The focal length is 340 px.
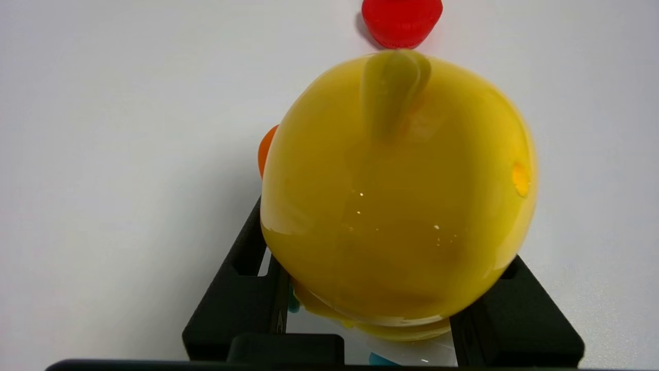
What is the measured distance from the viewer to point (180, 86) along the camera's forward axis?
7.90 inches

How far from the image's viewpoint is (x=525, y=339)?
0.224ft

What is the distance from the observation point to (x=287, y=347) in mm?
65

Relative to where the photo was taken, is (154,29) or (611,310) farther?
(154,29)

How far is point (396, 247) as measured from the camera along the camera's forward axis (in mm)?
71

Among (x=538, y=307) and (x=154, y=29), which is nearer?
(x=538, y=307)

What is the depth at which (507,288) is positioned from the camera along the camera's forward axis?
0.08 metres

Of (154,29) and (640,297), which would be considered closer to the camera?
(640,297)

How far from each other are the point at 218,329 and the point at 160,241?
0.11m

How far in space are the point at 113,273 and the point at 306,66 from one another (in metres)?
0.15

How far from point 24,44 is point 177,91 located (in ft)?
0.40

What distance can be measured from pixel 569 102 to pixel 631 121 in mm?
31

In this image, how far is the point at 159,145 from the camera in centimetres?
18.6

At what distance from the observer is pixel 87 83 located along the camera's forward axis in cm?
20.6

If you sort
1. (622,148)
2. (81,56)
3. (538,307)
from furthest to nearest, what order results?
(81,56), (622,148), (538,307)

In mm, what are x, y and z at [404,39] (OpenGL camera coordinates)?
(41, 85, -190)

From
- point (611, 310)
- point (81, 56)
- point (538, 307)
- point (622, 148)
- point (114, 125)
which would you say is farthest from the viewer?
point (81, 56)

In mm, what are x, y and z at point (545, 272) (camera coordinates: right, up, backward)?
(96, -38, -149)

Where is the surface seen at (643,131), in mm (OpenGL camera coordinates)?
(160, 29, -171)

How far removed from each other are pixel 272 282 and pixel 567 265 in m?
0.14

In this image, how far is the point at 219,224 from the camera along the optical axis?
0.17 m

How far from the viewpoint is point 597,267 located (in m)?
0.15

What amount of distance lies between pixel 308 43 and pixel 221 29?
0.06m
